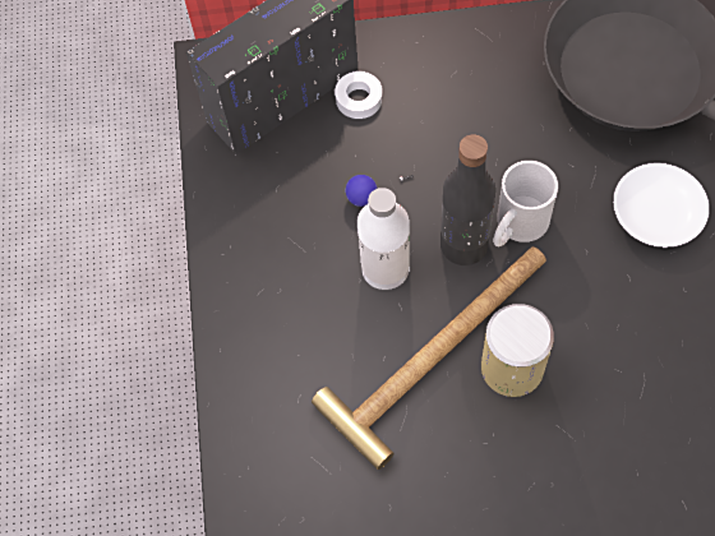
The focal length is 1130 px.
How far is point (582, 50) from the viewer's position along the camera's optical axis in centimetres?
151.7

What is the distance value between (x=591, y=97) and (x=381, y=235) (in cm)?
40.4

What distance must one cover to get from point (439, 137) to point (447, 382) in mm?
337

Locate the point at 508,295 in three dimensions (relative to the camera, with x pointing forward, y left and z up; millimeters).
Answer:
(1358, -182, -33)

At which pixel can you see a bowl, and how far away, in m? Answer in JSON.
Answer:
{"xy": [660, 204], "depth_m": 1.413}

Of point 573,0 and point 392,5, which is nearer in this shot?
point 573,0

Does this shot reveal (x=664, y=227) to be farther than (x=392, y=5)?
No

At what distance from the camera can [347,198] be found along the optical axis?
4.655 ft

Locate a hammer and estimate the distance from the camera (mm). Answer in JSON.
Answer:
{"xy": [419, 365], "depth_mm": 1314}

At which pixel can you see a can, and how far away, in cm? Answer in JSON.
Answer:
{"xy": [516, 350], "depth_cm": 122.6}

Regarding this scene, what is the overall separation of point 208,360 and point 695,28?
0.777 metres

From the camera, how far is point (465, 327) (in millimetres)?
1333

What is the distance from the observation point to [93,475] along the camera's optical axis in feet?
6.475

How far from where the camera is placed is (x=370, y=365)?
1.343 metres

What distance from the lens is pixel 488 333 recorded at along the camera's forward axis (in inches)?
48.74

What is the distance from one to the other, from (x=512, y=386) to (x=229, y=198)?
17.25 inches

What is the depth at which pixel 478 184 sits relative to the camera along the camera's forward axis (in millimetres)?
1241

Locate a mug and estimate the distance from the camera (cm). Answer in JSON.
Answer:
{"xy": [525, 192], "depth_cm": 141.7}

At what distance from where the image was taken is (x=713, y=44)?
148.2 cm

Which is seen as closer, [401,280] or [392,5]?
[401,280]

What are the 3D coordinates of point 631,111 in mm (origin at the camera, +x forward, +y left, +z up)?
(1473, -359, 205)
